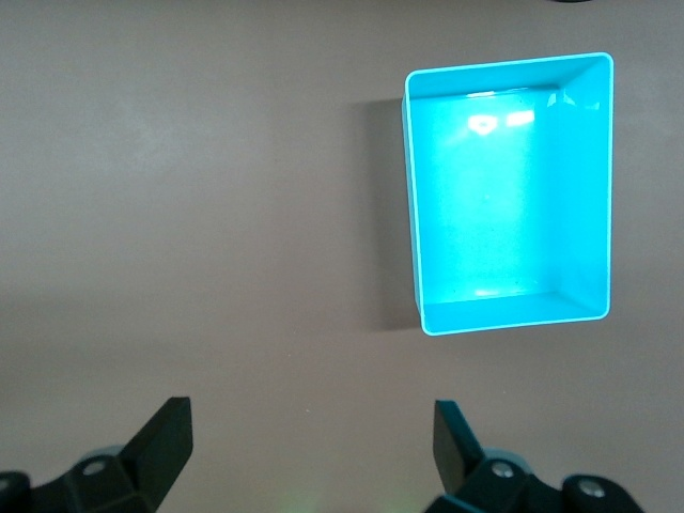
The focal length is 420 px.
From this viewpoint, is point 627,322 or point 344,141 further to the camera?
point 627,322

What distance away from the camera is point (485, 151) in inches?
23.09

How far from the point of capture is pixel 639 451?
2.198 feet

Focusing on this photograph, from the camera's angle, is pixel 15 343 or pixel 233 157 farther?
pixel 15 343

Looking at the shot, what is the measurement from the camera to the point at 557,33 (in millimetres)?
559

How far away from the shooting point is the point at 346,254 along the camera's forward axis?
0.611 meters

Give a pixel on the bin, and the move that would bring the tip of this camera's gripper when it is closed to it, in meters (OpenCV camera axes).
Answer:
[415,213], offset (0.097, -0.115, 0.345)

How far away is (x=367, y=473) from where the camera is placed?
67.5 cm

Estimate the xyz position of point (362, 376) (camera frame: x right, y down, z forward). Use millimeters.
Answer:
(28, 185, 644)

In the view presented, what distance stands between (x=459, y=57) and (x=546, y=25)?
0.125 metres

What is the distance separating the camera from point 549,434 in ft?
2.178

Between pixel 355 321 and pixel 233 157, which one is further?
pixel 355 321

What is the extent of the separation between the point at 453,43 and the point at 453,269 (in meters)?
0.316

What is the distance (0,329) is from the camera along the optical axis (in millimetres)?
626

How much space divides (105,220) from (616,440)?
86.8 cm

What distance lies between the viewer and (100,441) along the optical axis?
0.661m

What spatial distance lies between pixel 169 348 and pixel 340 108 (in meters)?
0.441

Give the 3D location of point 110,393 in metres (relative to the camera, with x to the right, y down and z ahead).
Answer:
(-0.369, 0.214, 0.647)
